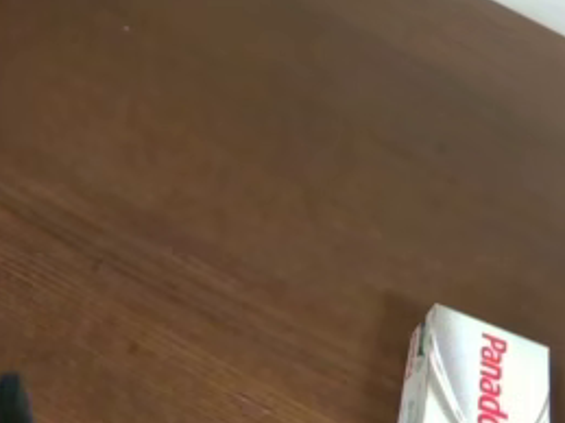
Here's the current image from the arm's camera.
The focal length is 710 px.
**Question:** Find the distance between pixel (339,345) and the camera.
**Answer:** 0.289 m

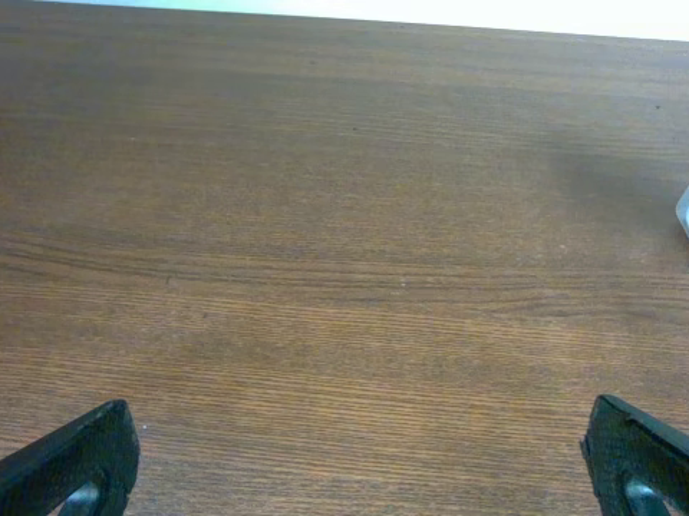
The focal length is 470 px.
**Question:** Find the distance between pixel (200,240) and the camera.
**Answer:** 0.320 m

